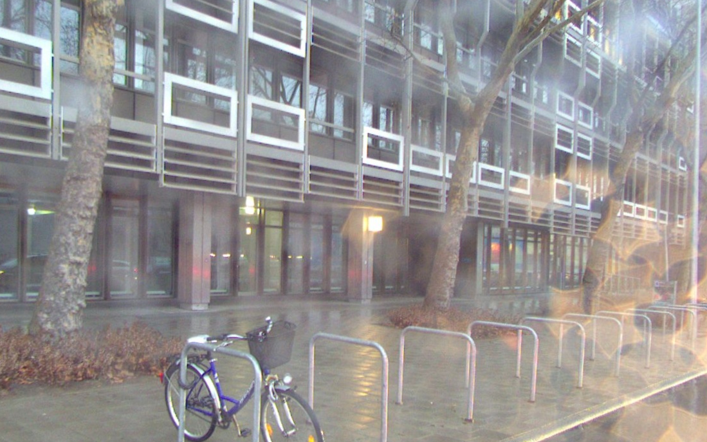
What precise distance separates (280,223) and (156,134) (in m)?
9.65

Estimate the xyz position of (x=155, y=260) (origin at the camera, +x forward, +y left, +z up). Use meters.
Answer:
(22.49, 7.21, -1.33)

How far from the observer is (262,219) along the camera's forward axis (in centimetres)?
2239

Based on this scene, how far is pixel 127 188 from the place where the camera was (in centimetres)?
1719

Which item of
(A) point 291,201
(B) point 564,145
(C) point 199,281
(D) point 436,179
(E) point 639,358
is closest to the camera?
(E) point 639,358

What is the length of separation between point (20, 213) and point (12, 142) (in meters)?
3.76

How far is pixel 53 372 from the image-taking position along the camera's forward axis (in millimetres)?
6442

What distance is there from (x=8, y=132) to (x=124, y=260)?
7.84 metres

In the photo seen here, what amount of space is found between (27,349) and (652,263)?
47.4 meters

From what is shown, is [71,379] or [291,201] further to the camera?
[291,201]

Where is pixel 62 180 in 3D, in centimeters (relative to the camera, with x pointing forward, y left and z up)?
(801, 383, 53)

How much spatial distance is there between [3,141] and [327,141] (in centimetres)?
1026

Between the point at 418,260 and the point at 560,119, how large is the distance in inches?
367

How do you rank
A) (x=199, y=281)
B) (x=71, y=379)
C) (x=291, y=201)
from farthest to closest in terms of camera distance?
(x=291, y=201) → (x=199, y=281) → (x=71, y=379)

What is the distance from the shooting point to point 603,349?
13.4 metres

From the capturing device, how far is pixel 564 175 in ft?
107

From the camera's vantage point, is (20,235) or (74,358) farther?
(20,235)

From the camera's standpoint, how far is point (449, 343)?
40.8ft

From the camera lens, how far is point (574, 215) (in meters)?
33.7

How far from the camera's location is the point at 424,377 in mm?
8677

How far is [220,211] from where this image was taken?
21.4m

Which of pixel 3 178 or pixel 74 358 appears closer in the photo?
pixel 74 358

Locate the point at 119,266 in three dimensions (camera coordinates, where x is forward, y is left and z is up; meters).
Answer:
(18.65, 7.12, -1.29)
